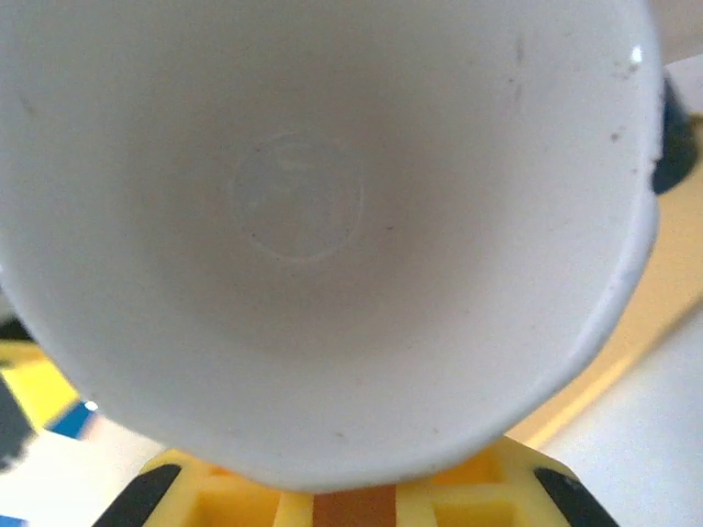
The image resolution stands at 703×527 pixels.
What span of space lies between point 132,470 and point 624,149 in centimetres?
89.5

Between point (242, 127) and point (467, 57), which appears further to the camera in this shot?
point (242, 127)

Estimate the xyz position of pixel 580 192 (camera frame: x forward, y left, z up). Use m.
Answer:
(0.067, -0.036, 0.011)

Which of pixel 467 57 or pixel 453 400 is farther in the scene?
pixel 467 57

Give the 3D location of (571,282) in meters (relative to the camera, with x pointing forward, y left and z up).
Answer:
(0.064, -0.033, -0.003)

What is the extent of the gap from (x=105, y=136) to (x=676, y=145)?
414 millimetres

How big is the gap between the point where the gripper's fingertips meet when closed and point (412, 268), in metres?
0.038

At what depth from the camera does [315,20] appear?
9.4 cm

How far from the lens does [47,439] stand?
673mm

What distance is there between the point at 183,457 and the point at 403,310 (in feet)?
0.171

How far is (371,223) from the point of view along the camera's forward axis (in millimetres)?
137

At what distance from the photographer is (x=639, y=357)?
1.028 ft

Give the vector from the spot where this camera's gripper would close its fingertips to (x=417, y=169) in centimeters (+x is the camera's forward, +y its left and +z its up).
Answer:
(2.1, -1.7, 5.9)

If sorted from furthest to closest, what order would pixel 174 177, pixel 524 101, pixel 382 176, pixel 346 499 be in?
pixel 382 176
pixel 174 177
pixel 524 101
pixel 346 499

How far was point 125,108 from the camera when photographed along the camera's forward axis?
0.082 metres

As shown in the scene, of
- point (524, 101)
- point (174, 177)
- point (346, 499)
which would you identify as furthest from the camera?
point (174, 177)

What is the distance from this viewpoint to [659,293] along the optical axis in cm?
32.8

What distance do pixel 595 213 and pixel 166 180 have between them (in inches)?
3.53

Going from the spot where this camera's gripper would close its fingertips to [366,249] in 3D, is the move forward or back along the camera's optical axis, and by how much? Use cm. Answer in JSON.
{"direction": "forward", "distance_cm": 3.8}

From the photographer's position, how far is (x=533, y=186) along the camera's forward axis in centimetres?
7.7

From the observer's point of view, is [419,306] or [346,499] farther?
[419,306]

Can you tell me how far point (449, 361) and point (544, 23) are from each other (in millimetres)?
57

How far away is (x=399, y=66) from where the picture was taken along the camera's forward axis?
100mm

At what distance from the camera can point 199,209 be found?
12.0 centimetres

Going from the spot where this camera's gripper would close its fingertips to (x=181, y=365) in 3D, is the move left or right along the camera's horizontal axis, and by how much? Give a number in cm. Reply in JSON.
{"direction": "left", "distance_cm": 2.7}

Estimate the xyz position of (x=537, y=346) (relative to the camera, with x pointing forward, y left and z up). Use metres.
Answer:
(0.062, -0.027, -0.012)

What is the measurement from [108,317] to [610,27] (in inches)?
3.25
